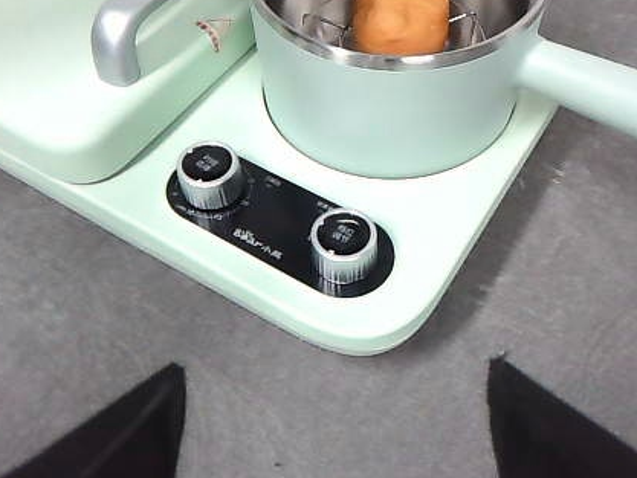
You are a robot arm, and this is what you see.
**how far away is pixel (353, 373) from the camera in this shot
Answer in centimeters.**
37cm

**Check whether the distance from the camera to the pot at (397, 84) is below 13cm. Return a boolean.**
False

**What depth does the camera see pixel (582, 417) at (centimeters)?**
10cm

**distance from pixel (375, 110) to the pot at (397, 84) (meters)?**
0.02m

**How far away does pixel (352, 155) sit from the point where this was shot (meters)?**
0.37m

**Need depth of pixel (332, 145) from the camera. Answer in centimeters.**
37cm

